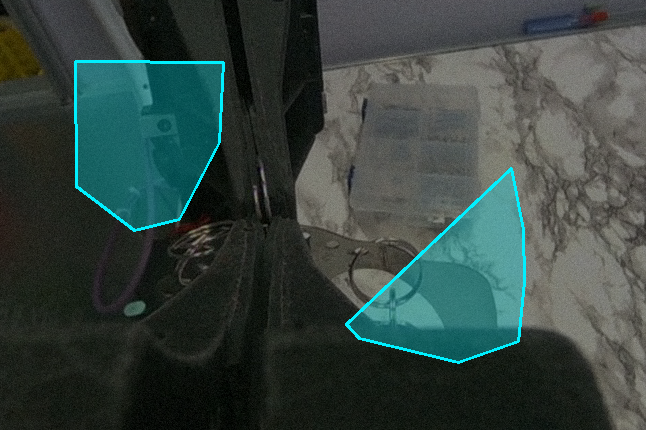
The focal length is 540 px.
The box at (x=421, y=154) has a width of 138 mm.
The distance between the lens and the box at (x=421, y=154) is 621 mm.
